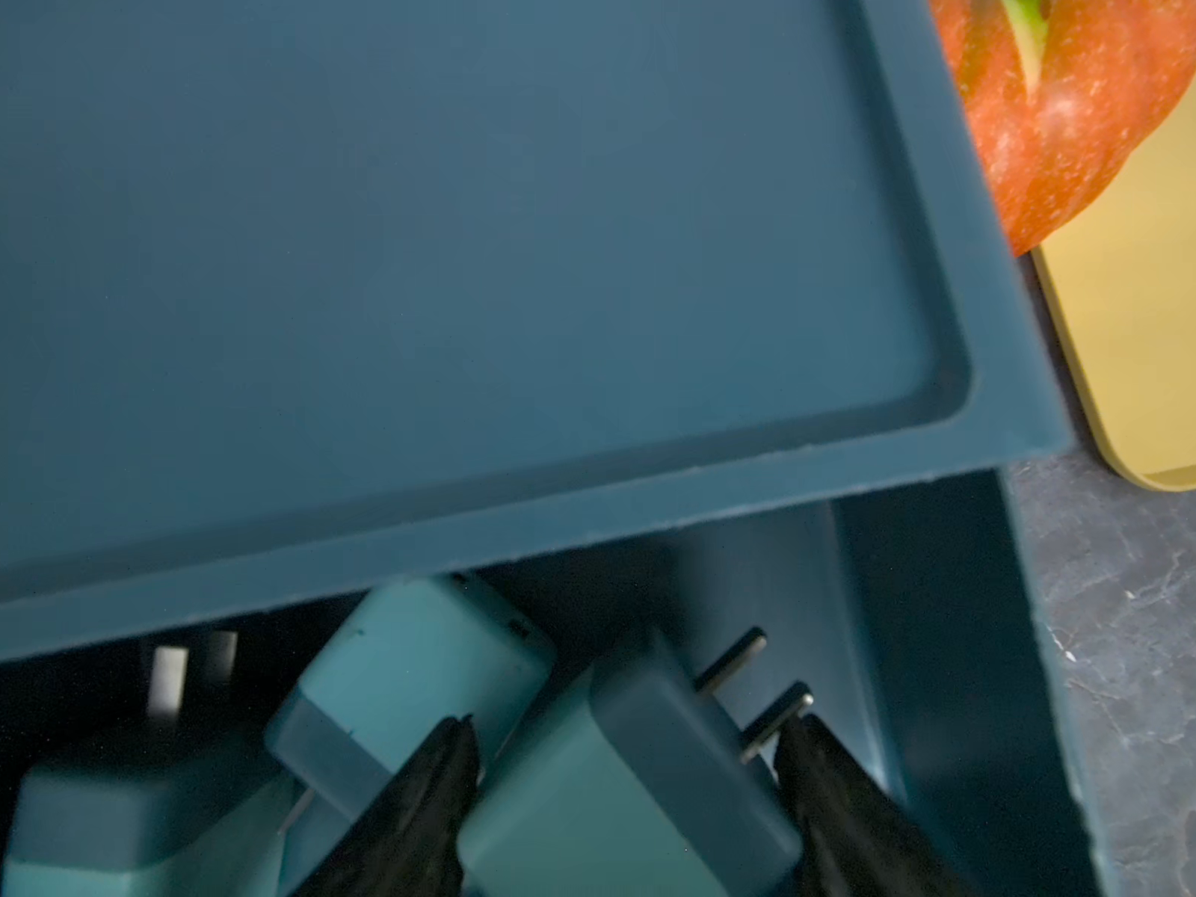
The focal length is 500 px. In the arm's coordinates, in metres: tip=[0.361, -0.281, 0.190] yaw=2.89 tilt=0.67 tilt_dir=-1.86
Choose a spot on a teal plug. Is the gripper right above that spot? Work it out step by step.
Teal plug: at (611, 809)
Where the gripper would land: (625, 737)
Error right in the image ≈ -0.003 m
Error up in the image ≈ -0.002 m
Image right, in the arm's axes = (cos(yaw), sin(yaw)) = (cos(2.89), sin(2.89)) = (-0.969, 0.249)
Image up, in the arm's axes = (-sin(yaw), cos(yaw)) = (-0.249, -0.969)
Move = error right × image right + error up × image up = -0.003 × (-0.969, 0.249) + (-0.002) × (-0.249, -0.969) = (0.003, 0.001) m
New position = tip + move = (0.361, -0.281) + (0.003, 0.001) = (0.364, -0.280) m
Length of the move = √(0.003² + 0.001²) = 0.003 m
Lined up (within 0.02 m)? 0.003 < 0.02, so yes
